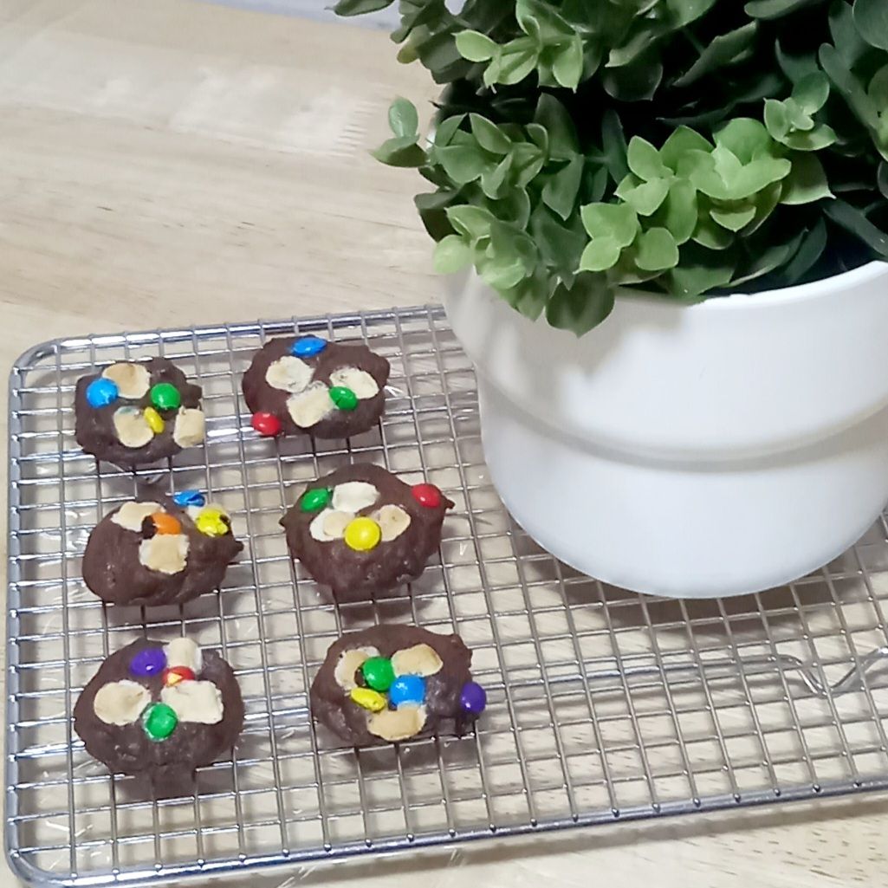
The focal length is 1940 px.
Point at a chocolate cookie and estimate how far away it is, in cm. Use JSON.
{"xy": [395, 685], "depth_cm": 61.5}
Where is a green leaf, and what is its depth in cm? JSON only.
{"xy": [720, 54], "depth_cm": 50.4}
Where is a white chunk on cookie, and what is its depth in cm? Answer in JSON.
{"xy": [194, 702], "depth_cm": 61.2}
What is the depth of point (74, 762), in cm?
62.7
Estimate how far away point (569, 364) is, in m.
0.559
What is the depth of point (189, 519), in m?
0.667
